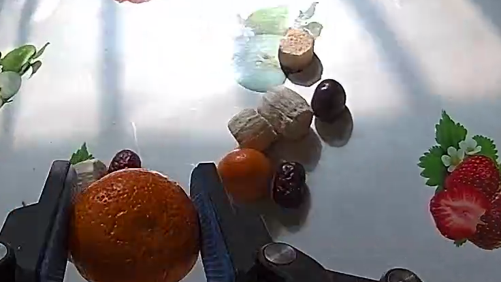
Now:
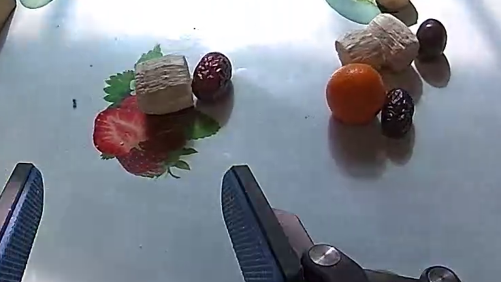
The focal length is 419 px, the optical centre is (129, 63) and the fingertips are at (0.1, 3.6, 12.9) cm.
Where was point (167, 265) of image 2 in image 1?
out of view
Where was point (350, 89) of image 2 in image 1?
[233, 175]
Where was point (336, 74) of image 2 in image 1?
[222, 161]
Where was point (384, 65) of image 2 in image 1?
[276, 140]
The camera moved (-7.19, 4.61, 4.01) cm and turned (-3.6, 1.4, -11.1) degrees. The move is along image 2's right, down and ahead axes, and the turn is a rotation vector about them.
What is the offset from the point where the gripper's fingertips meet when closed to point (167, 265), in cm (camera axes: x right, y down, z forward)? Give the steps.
Same point in image 1: out of view, so can't triangulate
Estimated depth ≈ 18.4 cm
Right of the camera ≈ 1.8 cm
Down from the camera ≈ 9.7 cm
From the fingertips = (right, down, depth) − fingertips = (1.8, 9.7, 18.4) − (0.1, 3.6, 12.9) = (1.7, 6.1, 5.5) cm
Between the fingers? no
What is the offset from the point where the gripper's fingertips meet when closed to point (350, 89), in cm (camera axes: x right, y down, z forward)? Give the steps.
Same point in image 1: (233, 175)
Lens distortion: too large to triangulate
Estimated depth ≈ 19.3 cm
Right of the camera ≈ 11.3 cm
Down from the camera ≈ 1.3 cm
From the fingertips = (right, down, depth) − fingertips = (11.3, 1.3, 19.3) − (0.1, 3.6, 12.9) = (11.2, -2.3, 6.4) cm
Between the fingers? no
